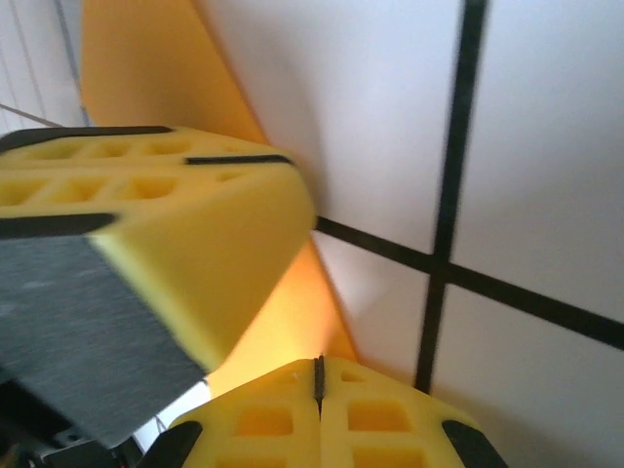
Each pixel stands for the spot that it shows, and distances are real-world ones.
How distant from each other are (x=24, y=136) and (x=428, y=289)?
9.7 centimetres

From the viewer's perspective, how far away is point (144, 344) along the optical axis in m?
0.069

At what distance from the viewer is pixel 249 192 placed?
0.071m

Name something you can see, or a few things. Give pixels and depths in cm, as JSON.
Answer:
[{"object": "paper", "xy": [292, 322], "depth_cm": 10.7}]

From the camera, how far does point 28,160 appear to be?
0.080m

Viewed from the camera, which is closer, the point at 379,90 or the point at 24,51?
the point at 379,90

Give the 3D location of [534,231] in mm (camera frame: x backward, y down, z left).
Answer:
(-56, -1, -33)

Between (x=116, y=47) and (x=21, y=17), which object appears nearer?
(x=116, y=47)

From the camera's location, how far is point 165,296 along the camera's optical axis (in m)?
0.064

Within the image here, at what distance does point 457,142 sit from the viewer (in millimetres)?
60

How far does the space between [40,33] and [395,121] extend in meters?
0.240

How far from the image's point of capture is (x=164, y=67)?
0.115 meters

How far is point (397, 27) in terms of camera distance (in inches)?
2.43

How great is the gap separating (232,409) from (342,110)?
0.194ft

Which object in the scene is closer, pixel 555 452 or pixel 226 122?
pixel 555 452

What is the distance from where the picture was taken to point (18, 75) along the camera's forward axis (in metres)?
0.291

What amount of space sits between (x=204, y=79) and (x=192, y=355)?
0.071 metres

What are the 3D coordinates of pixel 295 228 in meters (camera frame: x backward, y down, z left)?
(-0.081, -0.002, 0.003)
